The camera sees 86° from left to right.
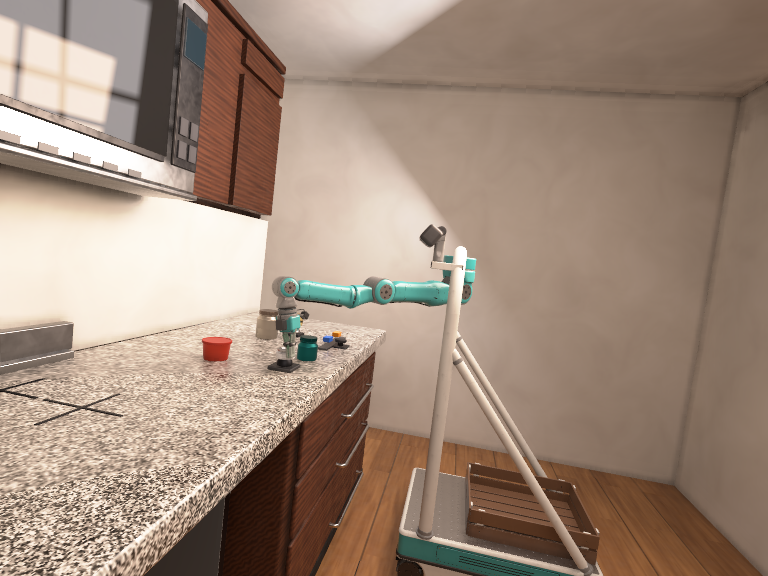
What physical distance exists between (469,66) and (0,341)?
111.58 inches

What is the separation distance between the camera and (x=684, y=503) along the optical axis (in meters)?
2.698

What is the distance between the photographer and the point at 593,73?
266.1 centimetres

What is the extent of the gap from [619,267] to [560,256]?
1.336 feet

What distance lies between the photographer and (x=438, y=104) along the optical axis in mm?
3105

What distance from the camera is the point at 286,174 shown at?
3.352 m

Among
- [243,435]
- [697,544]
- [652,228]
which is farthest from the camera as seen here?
[652,228]

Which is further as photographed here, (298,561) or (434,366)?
(434,366)

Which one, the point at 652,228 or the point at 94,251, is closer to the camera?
the point at 94,251

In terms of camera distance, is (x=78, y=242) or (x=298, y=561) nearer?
(x=78, y=242)

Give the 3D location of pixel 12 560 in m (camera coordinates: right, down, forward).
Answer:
(-0.471, 0.345, 0.519)

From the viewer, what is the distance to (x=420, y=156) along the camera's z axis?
3.148m

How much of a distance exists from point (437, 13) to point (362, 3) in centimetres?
41.0

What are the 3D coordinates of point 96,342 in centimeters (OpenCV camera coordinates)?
(-104.3, 19.8, 148.5)

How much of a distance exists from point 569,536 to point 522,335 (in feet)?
5.310

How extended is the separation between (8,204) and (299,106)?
251.6 cm

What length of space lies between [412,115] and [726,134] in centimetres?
215.1

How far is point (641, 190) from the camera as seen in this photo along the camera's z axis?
9.448 ft

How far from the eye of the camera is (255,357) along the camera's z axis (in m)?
1.580

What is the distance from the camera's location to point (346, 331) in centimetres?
233.8

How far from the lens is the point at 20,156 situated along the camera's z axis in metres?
0.950

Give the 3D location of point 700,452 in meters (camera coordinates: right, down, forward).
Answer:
(2.079, 1.080, 2.688)

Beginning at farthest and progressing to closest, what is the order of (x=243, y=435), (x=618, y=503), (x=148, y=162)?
(x=618, y=503) → (x=148, y=162) → (x=243, y=435)
